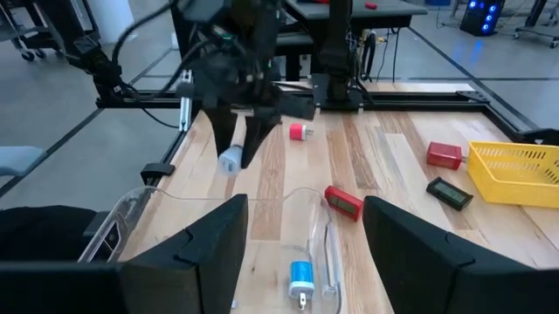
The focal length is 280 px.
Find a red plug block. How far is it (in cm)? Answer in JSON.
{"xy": [443, 153], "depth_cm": 54.1}
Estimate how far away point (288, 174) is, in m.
0.54
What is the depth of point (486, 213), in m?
0.46
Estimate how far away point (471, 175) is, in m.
0.52
